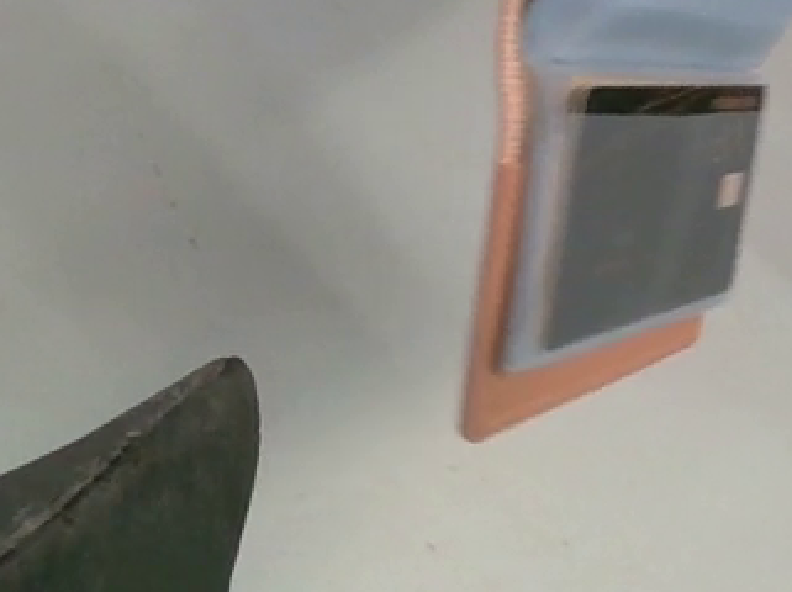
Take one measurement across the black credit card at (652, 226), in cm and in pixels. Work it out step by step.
Actual size ~ 5.4 cm
Edge pixels: (641, 322), (668, 87)
Size in pixels = sqrt((668 - 641)**2 + (322 - 87)**2) = 237 px
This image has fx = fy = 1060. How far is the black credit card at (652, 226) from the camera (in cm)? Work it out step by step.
Distance = focal length * actual size / size in pixels = 1060 * 5.4 / 237 = 24.2 cm
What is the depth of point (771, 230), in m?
0.447
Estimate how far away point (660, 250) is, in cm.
23.9
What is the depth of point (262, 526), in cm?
29.5
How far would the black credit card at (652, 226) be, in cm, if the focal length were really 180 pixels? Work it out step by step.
Distance = focal length * actual size / size in pixels = 180 * 5.4 / 237 = 4.1 cm
